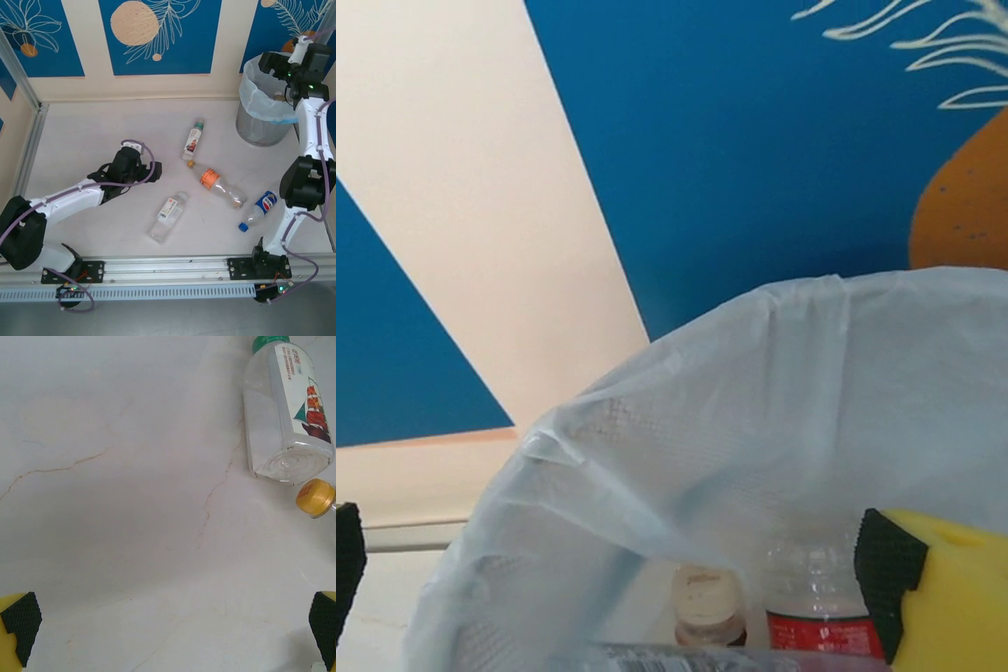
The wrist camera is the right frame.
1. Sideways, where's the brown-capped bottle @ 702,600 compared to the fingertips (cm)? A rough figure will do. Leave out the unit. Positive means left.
-5
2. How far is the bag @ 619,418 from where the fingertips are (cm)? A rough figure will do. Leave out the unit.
12
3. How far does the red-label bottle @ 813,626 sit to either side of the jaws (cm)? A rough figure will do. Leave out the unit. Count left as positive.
-10
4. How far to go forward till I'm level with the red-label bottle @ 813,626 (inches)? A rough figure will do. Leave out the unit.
4
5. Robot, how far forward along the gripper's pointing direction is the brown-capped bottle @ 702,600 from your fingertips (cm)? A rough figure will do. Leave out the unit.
12
